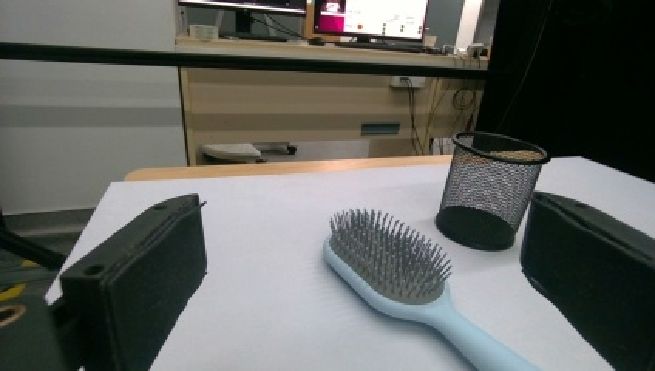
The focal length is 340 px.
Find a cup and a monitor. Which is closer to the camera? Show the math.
Cup: at (496, 163), depth ≈ 29.4 cm
Monitor: at (366, 19), depth ≈ 171.2 cm
Comparison: 29.4 < 171.2
Closer: cup
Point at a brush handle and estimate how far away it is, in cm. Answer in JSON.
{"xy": [487, 353], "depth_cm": 20.2}
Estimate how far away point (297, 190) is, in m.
0.42
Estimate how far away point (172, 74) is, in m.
1.25
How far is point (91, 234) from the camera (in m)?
0.30
